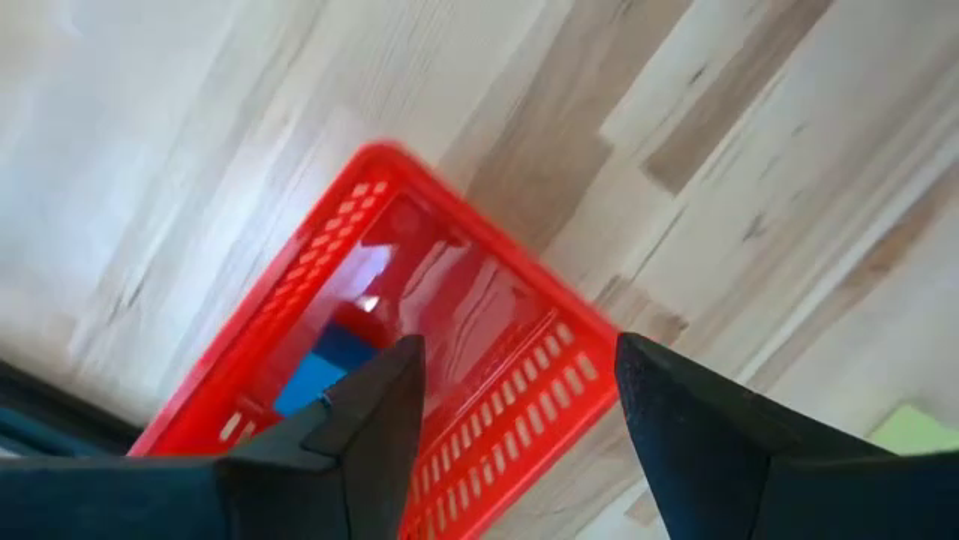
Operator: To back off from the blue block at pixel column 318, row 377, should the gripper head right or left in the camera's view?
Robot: Right.
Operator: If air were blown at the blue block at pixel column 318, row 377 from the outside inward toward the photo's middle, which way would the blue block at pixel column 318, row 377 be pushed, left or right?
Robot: Right.
